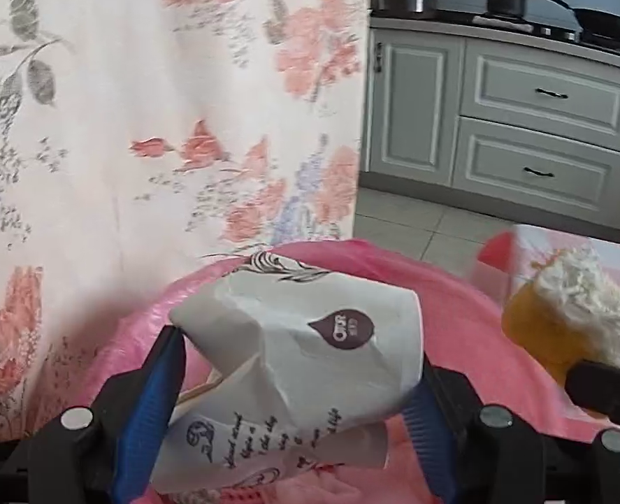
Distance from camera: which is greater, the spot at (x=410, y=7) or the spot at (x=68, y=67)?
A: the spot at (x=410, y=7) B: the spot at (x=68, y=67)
A
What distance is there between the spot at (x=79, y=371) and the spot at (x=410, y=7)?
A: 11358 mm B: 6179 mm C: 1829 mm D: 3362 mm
C
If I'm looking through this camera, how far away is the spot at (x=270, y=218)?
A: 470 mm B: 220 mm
A
